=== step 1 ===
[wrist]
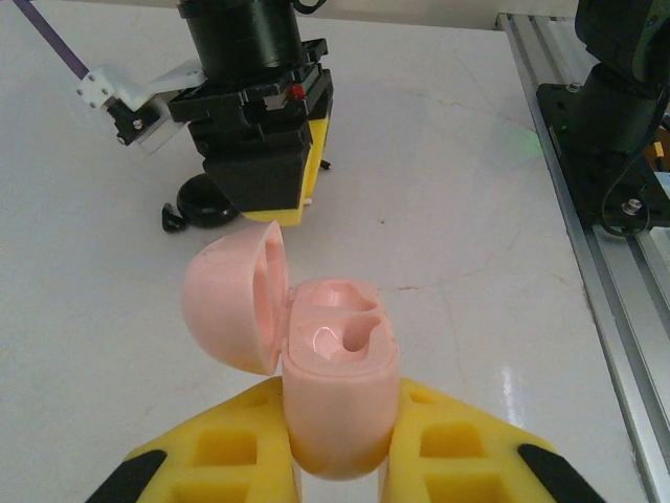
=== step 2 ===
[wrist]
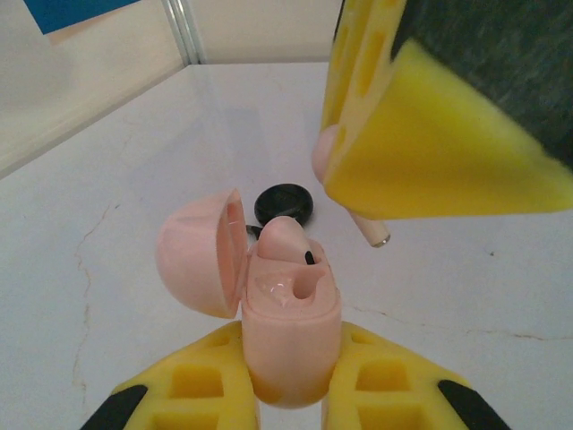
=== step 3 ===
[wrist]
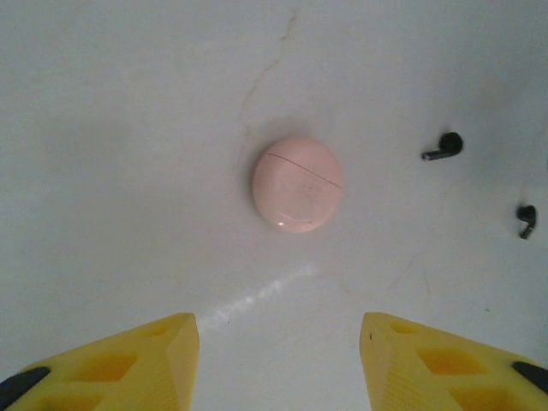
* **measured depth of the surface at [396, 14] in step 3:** 8.0 inches
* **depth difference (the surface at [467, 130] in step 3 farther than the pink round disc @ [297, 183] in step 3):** 3.3 inches
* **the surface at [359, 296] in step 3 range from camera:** 8.8 inches
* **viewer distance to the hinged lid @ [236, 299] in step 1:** 2.8 inches
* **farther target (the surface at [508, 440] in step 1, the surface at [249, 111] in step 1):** the surface at [249, 111] in step 1
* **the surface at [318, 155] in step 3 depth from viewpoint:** 6.7 inches
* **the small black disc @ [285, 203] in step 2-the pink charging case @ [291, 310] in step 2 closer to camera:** the pink charging case
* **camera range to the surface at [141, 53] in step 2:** 25.8 inches
